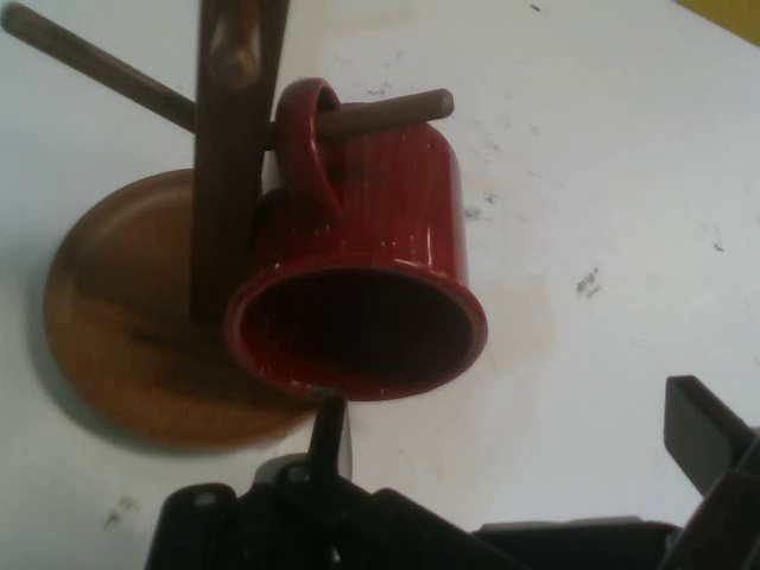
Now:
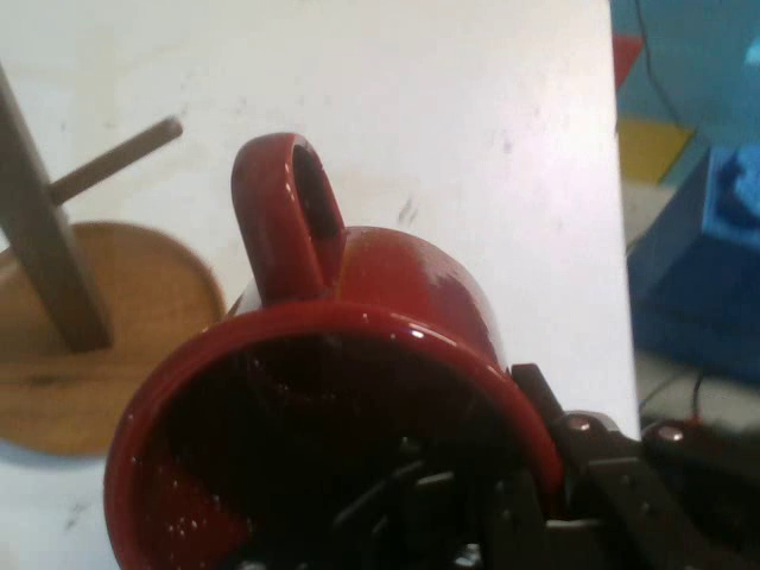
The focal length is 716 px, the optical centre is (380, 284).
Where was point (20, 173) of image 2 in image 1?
[251, 98]
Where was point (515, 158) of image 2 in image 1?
[724, 265]
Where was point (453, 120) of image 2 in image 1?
[664, 198]
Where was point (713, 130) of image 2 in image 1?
out of view
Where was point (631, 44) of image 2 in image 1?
out of view
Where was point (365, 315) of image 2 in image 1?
moved
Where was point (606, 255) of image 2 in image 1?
out of view
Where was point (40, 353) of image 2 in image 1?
[157, 302]
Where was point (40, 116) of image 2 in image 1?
hidden
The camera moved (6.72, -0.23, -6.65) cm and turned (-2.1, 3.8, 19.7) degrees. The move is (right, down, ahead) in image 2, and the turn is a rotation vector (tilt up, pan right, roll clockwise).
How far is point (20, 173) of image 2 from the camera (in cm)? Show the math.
Same point in image 1: (251, 98)
Lens distortion: small
With the camera's turn undone = (251, 98) rotated by (2.1, -3.8, -19.7) degrees = (139, 131)
Disparity in x = 139 - 20 = 119 px
Pixels from centre = 139 - 380 = -241 px
Depth = (focal length · move right - pixels from centre · move ahead) / disparity = (716 · 6.72 - (-241) · (-6.65)) / 119 = (4811.52 - 1602.65) / 119 = 3208.87 / 119 = 27.0 cm
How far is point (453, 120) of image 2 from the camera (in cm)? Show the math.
Same point in image 1: (664, 198)
Lens distortion: small
With the camera's turn undone = (664, 198) rotated by (2.1, -3.8, -19.7) degrees = (564, 92)
Disparity in x = 564 - 453 = 111 px
Pixels from centre = 564 - 380 = 184 px
Depth = (focal length · move right - pixels from centre · move ahead) / disparity = (716 · 6.72 - 184 · (-6.65)) / 111 = (4811.52 - (-1223.6)) / 111 = 6035.12 / 111 = 54.4 cm
